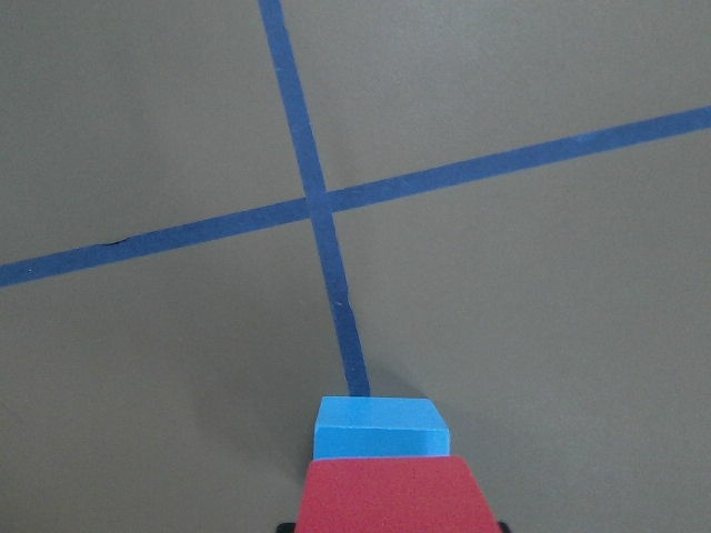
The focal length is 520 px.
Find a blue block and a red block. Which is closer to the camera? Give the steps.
Blue block: pixel (381, 429), depth ≈ 19.0 cm
Red block: pixel (394, 493), depth ≈ 14.5 cm
Comparison: 14.5 < 19.0
Answer: red block
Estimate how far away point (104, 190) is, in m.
0.24
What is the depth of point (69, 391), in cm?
24.1
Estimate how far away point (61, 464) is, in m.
0.24
